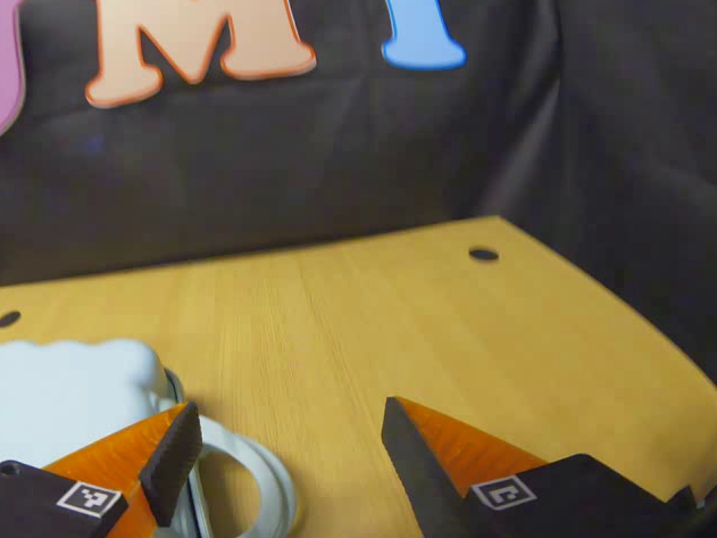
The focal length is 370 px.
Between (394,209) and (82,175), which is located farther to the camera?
(394,209)

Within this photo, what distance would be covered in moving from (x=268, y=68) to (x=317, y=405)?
1.756ft

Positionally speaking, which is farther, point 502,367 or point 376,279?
point 376,279

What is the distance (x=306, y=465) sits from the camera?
0.276 meters

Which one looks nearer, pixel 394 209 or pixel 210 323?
pixel 210 323

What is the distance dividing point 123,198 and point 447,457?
615 millimetres

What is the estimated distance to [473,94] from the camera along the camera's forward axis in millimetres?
621

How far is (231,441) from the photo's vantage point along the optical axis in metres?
0.236

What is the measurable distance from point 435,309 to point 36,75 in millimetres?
734

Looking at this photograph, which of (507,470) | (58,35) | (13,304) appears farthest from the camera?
(13,304)

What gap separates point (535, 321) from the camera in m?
0.456

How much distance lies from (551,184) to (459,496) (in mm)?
965

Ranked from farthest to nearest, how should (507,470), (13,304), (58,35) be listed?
(13,304)
(58,35)
(507,470)

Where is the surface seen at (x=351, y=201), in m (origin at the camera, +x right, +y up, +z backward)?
(-0.010, 0.139, -0.656)

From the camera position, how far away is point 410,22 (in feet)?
1.655

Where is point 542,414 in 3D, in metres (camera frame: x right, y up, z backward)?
(0.200, -0.169, -0.319)

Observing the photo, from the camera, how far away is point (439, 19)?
0.516m

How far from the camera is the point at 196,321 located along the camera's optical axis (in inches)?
18.01

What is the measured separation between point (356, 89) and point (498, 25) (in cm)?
38.4

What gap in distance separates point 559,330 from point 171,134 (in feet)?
2.146

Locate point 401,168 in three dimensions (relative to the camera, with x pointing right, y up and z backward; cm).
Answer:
(8.6, 20.8, -65.2)

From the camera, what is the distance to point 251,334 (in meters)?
0.437

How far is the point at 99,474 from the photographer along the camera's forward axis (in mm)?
69
